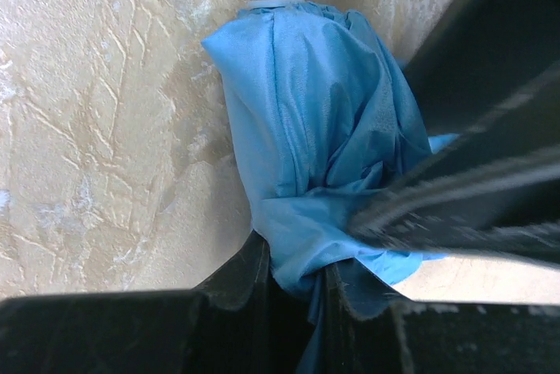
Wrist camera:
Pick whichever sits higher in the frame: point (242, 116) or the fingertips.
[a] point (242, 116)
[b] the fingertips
a
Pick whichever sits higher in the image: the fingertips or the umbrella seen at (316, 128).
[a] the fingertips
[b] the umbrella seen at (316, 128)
b
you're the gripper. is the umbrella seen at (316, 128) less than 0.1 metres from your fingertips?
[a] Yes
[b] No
a
